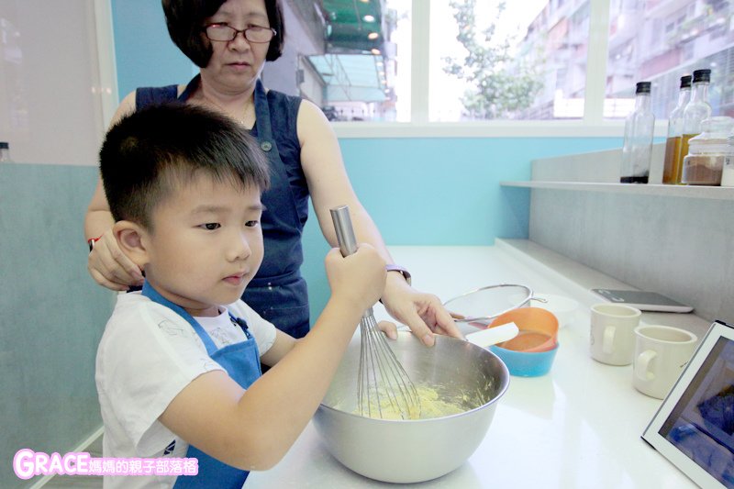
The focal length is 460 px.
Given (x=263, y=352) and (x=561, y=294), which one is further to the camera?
(x=561, y=294)

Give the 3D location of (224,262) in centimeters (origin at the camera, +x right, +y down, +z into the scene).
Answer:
(-17, 2, 55)

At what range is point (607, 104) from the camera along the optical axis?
2412 mm

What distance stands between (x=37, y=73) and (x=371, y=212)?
1596mm

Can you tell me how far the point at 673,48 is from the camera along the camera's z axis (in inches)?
91.9

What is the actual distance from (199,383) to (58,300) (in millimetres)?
1650

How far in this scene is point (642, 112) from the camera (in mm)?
1202

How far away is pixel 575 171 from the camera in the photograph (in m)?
1.70

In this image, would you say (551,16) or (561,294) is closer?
(561,294)

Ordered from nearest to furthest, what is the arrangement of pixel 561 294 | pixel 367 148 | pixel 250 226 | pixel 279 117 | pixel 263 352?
1. pixel 250 226
2. pixel 263 352
3. pixel 279 117
4. pixel 561 294
5. pixel 367 148

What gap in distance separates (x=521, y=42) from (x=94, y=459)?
2640 millimetres

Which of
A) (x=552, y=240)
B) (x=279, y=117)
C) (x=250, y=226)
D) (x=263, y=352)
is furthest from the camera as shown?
(x=552, y=240)

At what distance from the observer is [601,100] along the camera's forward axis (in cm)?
239

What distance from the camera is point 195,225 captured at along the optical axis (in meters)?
0.55

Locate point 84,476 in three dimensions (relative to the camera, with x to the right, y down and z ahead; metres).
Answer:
(-1.03, 0.84, 1.67)

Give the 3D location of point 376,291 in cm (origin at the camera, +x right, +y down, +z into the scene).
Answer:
(1, 6, 56)

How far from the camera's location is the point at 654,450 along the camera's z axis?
613 mm

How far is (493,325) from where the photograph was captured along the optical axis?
0.94 metres

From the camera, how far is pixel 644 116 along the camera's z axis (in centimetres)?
119

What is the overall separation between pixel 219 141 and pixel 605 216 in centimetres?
140

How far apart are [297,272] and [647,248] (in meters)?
0.99

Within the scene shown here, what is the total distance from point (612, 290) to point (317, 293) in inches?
47.2
